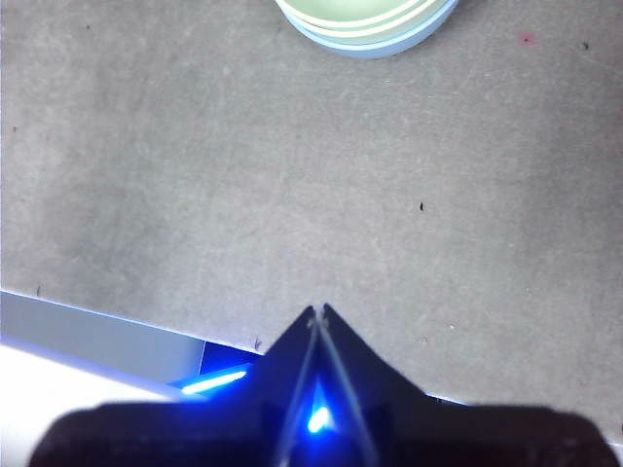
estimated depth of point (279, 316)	0.341 metres
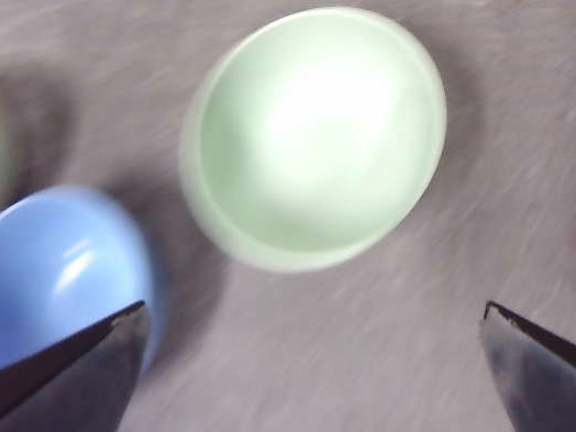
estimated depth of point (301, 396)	0.282 metres
